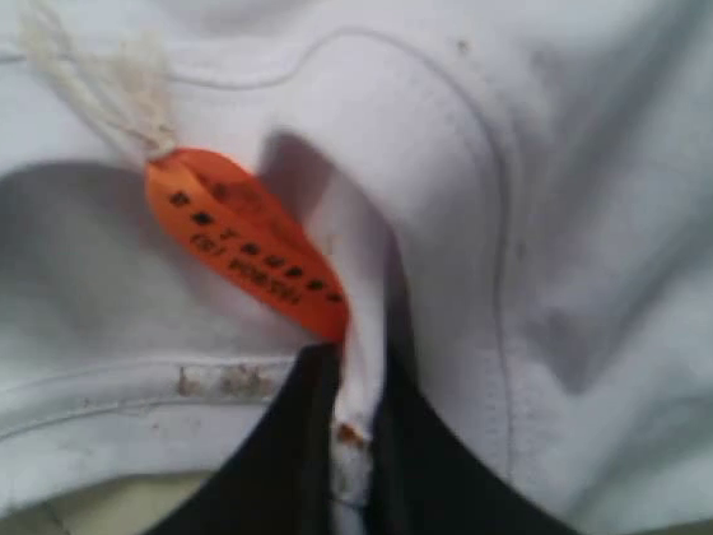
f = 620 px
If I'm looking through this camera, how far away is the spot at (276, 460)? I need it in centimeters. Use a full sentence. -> The depth of the spot at (276, 460) is 8.0 centimeters.
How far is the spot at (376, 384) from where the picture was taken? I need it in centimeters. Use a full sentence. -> The estimated depth of the spot at (376, 384) from the camera is 10.0 centimeters.
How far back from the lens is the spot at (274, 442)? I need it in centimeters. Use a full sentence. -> Seen from the camera, the spot at (274, 442) lies at a depth of 8.4 centimeters.
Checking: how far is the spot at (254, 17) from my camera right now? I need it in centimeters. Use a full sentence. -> The range from the camera to the spot at (254, 17) is 11.7 centimeters.
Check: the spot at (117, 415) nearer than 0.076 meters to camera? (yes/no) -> no
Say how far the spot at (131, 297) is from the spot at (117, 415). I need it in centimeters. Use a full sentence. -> The 3D distance between the spot at (131, 297) and the spot at (117, 415) comes to 2.4 centimeters.
